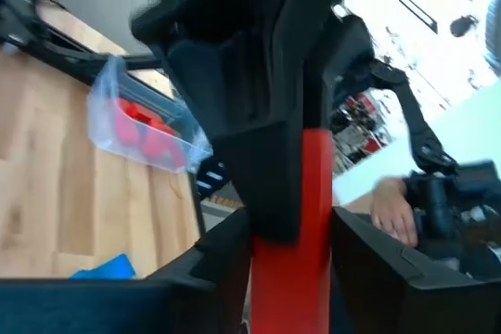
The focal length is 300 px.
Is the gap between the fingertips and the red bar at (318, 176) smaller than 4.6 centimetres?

yes

